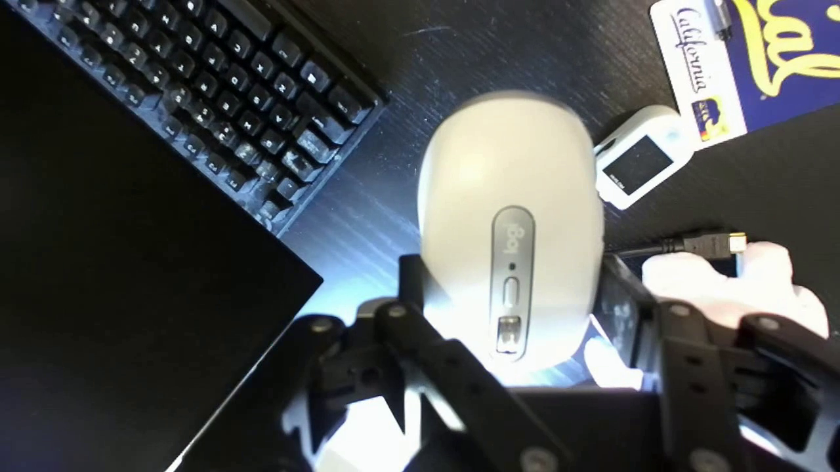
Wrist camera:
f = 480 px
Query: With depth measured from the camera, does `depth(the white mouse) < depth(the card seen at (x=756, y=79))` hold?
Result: yes
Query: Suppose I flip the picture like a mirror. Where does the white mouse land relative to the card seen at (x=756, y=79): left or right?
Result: right
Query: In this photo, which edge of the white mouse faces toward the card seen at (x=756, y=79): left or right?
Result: right
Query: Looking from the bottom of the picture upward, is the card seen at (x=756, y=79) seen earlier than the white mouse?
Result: no
